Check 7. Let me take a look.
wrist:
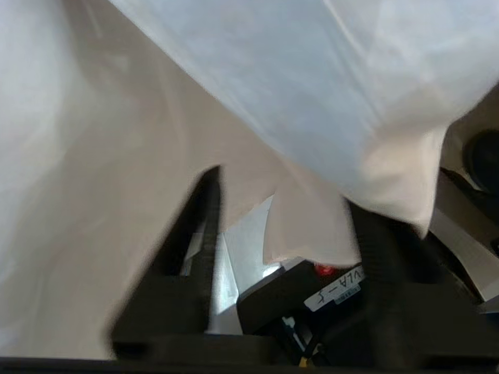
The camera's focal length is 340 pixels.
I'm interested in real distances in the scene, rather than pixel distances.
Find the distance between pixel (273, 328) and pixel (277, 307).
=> 3.3 centimeters
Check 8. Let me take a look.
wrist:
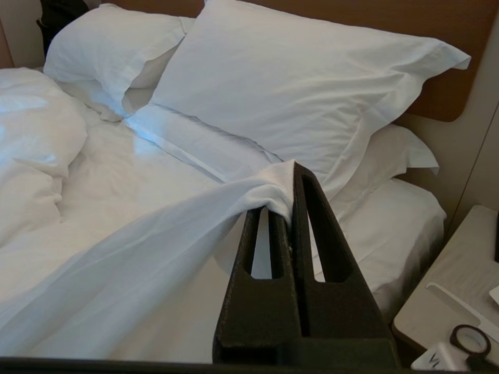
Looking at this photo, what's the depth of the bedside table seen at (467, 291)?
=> 64.5 centimeters
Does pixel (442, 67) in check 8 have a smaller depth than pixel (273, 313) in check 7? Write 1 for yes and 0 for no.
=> 0
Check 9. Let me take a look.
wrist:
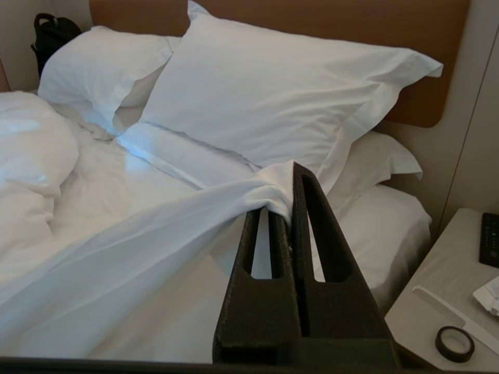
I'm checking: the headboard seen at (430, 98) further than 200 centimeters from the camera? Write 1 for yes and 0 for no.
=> 0
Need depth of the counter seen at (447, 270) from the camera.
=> 70.5 centimeters
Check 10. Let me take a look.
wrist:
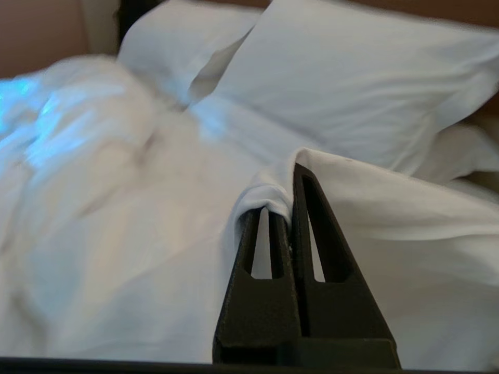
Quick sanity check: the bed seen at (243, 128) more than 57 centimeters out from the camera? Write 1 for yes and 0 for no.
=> 1
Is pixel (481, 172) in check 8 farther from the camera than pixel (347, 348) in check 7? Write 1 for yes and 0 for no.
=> 1
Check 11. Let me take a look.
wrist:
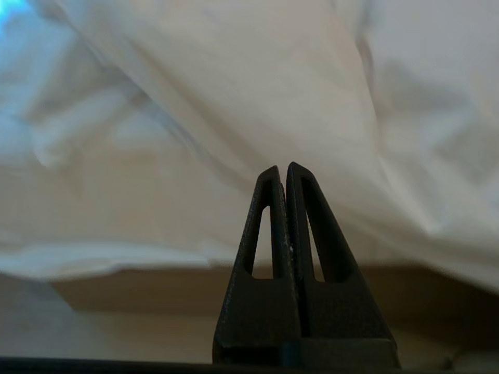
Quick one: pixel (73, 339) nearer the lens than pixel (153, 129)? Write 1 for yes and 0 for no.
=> 0
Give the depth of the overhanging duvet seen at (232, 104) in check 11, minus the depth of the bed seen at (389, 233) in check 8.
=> -40.4 centimeters
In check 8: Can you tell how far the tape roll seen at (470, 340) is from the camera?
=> 55.3 centimeters
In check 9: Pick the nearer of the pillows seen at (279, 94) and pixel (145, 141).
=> The pillows seen at (279, 94)
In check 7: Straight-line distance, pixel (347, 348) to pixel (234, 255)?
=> 21.1 centimeters
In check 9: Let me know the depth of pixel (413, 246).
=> 76.2 centimeters
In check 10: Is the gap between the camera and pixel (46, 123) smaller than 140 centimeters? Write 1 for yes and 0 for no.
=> 1
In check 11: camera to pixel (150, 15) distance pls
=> 31.2 centimeters
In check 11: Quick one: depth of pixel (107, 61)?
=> 44.9 centimeters
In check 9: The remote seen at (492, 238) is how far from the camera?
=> 75.5 centimeters
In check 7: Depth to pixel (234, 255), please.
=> 45.5 centimeters
